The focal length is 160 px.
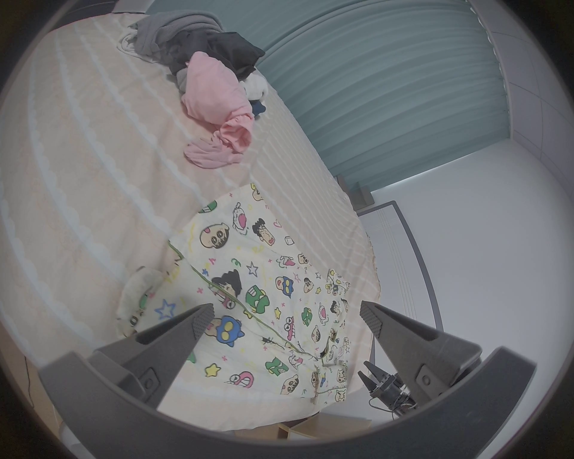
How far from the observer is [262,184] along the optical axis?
378 mm

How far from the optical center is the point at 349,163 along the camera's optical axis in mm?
1486

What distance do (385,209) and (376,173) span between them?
0.439 meters

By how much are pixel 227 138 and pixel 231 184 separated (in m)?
0.096

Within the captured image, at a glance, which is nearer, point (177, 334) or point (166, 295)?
point (177, 334)

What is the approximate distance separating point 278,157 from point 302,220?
9.57 inches

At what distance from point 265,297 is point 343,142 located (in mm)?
1542

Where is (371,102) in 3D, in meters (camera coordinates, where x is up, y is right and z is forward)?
(1.092, 0.727, 0.981)

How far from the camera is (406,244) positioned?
3.360 ft

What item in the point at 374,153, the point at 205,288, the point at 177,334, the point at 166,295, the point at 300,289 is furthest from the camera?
the point at 374,153

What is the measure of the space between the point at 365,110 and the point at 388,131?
304 mm

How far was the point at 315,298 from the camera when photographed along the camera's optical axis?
0.411 meters

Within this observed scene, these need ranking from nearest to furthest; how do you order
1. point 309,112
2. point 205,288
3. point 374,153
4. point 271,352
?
1. point 205,288
2. point 271,352
3. point 309,112
4. point 374,153

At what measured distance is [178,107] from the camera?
22.1cm

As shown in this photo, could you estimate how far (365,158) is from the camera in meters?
1.404

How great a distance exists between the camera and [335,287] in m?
0.509

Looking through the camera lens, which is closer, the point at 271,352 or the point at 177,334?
the point at 177,334

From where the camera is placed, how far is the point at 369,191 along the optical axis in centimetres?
161.4

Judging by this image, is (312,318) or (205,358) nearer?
(205,358)

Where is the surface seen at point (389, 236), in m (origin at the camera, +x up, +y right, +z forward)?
(-0.056, 0.880, 1.171)

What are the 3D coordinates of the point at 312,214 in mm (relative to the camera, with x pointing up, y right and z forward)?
(58, 100, 589)

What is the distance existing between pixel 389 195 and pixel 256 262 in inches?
67.59

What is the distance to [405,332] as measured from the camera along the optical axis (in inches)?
1.85
